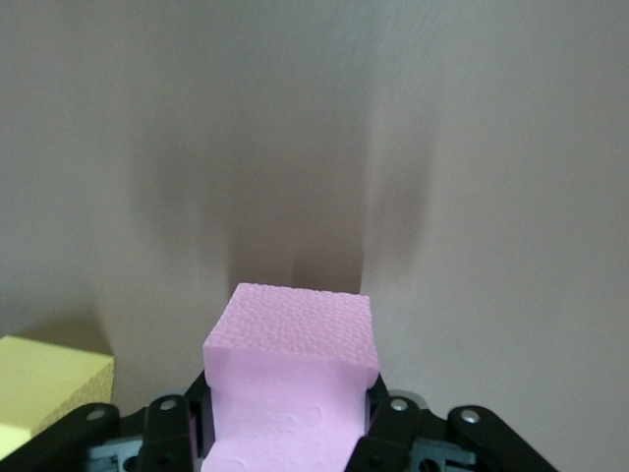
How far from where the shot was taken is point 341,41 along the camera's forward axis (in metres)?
0.17

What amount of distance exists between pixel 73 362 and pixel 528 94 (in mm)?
261

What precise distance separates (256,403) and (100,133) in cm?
14.9

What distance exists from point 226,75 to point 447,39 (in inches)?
4.02

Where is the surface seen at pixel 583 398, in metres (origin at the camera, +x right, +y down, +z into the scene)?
(0.142, 0.084, 0.201)

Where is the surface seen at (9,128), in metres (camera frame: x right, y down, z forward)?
(-0.152, -0.055, 0.186)

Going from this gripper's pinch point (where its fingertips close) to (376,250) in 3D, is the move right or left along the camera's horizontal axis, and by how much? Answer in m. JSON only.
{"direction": "right", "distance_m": 0.040}

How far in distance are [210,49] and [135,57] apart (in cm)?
3.6

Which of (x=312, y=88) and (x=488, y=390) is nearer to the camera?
(x=312, y=88)

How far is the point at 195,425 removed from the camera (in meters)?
0.12

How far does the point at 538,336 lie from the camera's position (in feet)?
0.64

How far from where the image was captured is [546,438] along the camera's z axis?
0.21 m

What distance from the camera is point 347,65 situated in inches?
6.85

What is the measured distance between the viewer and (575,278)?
18.9cm

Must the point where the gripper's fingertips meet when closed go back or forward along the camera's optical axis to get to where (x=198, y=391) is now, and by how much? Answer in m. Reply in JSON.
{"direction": "back", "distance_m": 0.038}

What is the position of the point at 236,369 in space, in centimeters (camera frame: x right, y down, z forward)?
(-2.6, 4.2, 12.3)

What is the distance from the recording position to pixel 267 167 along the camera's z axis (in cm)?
18.5

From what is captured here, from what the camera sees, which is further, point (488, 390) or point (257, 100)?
point (488, 390)

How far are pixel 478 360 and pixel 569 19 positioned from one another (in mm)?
166

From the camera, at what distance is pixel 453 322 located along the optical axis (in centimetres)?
19.6

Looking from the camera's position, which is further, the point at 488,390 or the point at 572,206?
the point at 488,390

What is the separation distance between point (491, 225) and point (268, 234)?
110mm

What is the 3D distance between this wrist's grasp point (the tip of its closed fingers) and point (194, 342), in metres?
0.07

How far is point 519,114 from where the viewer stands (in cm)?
17.5

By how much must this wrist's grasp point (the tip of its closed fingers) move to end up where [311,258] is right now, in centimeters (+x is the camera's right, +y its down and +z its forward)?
(0.7, -5.3, 2.8)
